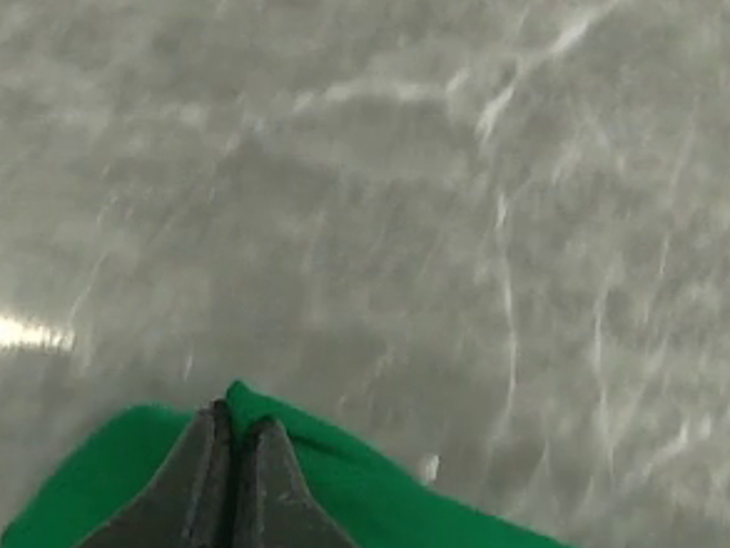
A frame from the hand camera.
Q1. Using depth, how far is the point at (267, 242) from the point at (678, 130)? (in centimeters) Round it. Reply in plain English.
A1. I get 16 centimetres.

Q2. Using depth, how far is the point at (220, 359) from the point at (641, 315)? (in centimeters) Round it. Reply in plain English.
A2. I get 15 centimetres.

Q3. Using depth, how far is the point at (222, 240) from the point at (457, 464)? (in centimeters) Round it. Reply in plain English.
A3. I get 10 centimetres.

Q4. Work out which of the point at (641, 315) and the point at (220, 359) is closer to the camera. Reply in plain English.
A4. The point at (220, 359).

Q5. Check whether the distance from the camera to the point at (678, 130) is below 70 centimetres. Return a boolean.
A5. true

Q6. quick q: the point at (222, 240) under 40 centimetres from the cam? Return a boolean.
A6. true

